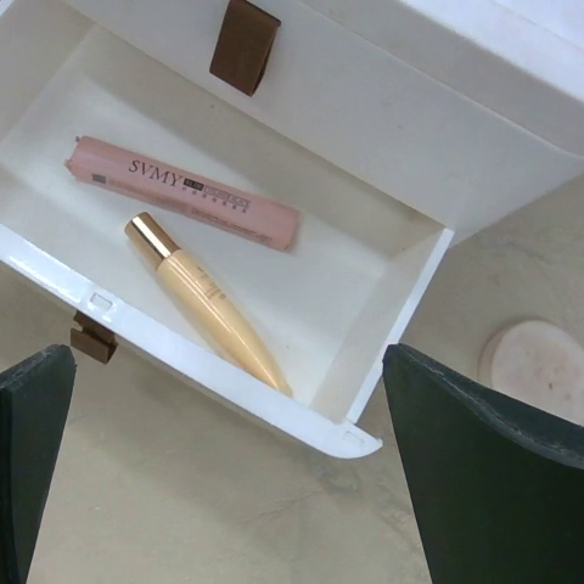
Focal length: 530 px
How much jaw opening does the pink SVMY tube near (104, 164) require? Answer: 2.2cm
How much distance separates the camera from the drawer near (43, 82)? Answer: 30.1cm
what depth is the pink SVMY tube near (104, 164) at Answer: 28.9cm
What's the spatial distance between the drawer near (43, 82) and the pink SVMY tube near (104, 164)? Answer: 6.5cm
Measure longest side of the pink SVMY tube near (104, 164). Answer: 12.9cm
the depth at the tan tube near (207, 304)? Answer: 27.9cm
